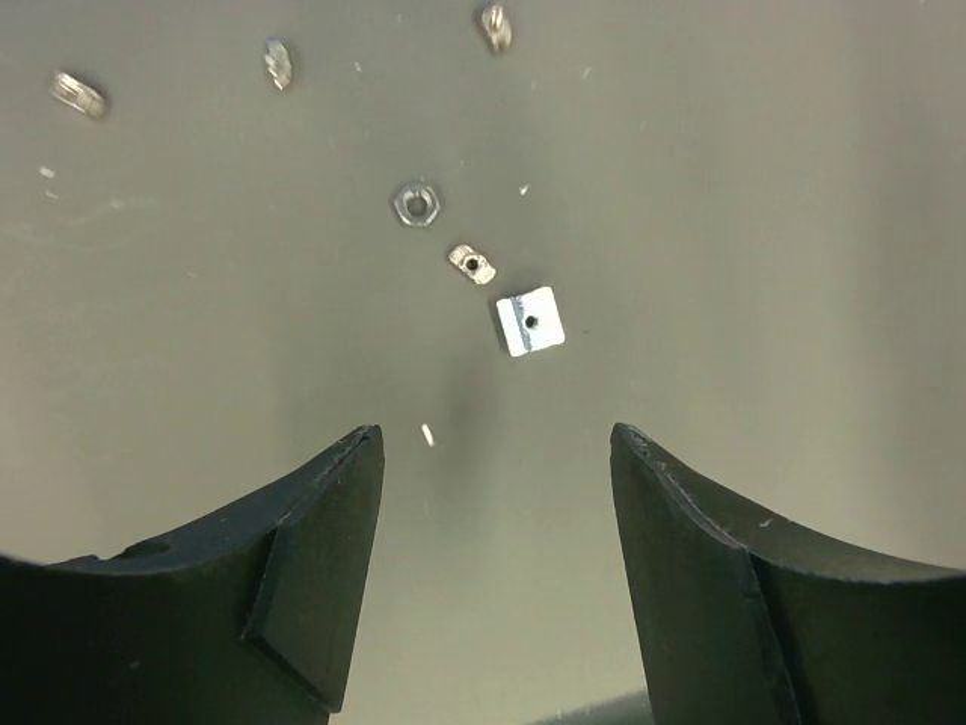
### Estimate the straight-line distance from the gripper tips to the small nut near 468,260.
Approximately 0.071m.

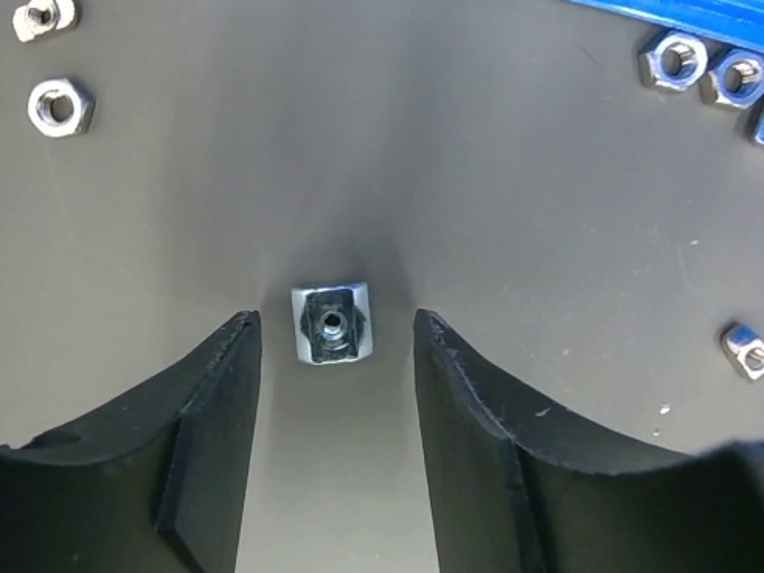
### Estimate the straight-line distance from the gripper tips to the small nut near 59,107.
Approximately 0.087m.

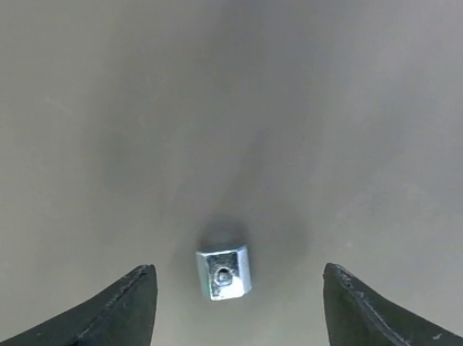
### Estimate the straight-line distance from the gripper tips to the small nut.
Approximately 0.018m.

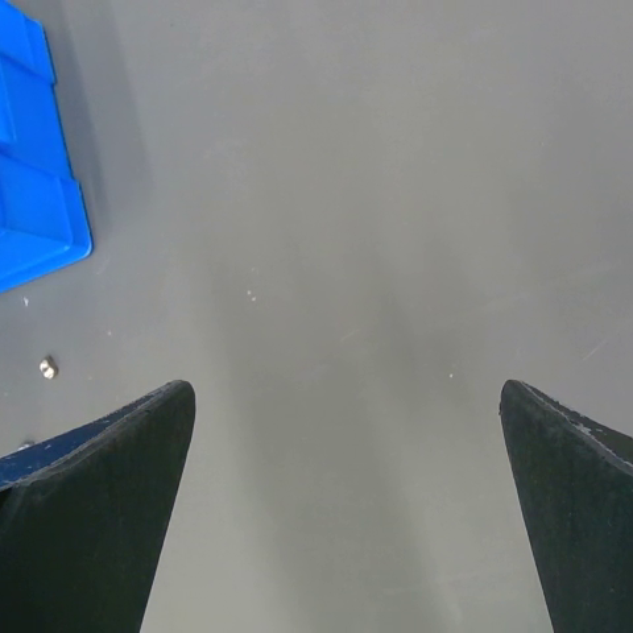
### Estimate the straight-line distance from the gripper tips to the small nut near 49,368.
Approximately 0.304m.

